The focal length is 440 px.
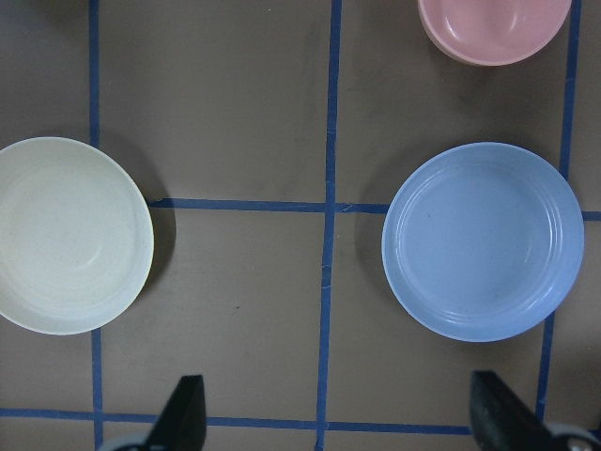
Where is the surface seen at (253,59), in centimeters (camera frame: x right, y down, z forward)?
(-5.0, -16.8, 44.3)

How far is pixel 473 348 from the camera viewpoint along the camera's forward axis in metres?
0.47

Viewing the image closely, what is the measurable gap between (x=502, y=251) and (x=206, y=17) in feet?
1.27

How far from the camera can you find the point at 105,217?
0.45m

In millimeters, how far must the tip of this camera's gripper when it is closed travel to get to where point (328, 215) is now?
304

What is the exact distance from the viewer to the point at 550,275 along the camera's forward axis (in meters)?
0.45

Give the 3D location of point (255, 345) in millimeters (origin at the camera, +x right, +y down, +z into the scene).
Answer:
(-50, 129, 470)

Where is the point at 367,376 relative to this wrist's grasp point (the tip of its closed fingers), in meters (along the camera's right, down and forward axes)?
(0.058, 0.105, 0.311)

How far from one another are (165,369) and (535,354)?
0.40 m

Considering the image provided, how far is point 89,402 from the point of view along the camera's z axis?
0.48m

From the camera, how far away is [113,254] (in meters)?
0.46

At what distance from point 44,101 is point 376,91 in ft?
1.12

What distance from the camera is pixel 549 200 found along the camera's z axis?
1.444 ft

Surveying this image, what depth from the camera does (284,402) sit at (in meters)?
0.47

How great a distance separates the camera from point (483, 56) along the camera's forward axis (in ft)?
1.33

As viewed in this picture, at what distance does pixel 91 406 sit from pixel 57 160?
0.27m

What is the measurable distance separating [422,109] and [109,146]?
1.065ft

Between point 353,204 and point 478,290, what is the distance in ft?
0.52

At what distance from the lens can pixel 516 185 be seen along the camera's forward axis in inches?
17.52

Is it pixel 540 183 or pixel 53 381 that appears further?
pixel 53 381

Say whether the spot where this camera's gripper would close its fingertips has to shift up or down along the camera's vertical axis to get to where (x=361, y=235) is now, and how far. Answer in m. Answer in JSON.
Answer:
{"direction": "up", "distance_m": 0.047}

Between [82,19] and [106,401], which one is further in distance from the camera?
[106,401]

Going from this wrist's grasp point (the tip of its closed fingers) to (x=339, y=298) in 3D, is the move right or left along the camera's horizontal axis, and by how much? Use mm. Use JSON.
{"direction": "right", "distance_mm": 28}

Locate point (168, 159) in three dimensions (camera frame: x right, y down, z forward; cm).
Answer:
(-13.9, -6.9, 45.3)

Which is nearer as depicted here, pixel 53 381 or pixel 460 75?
pixel 460 75
